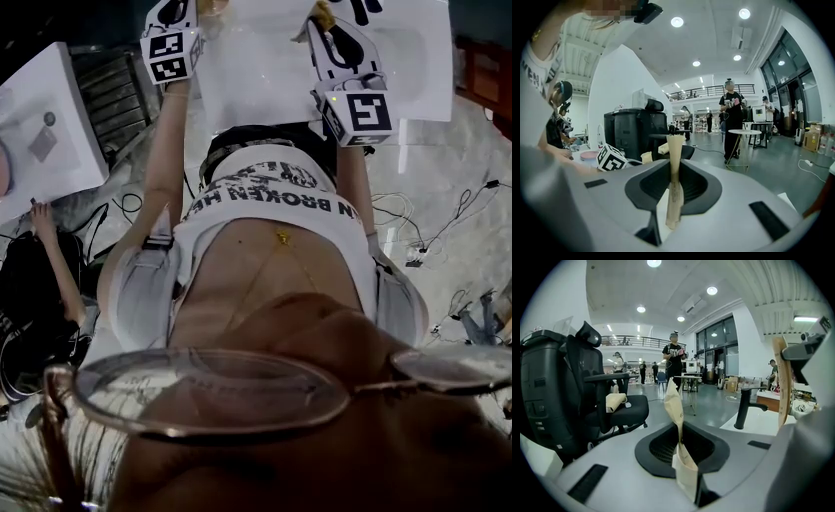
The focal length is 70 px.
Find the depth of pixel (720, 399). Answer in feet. 6.6 feet.
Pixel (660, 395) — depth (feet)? 7.8 feet.
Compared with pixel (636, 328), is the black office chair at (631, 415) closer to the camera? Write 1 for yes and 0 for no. 1
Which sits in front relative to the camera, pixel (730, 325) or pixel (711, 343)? Pixel (730, 325).
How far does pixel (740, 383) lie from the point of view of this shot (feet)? 8.8 feet.
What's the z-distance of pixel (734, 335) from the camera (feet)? 10.1 feet.
